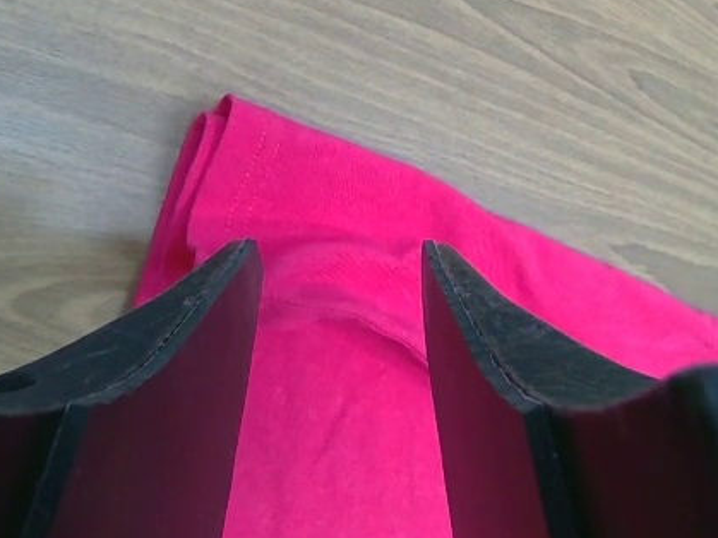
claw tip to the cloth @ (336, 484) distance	14.9 cm.
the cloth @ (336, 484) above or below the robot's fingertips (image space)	Below.
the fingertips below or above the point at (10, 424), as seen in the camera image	Above.
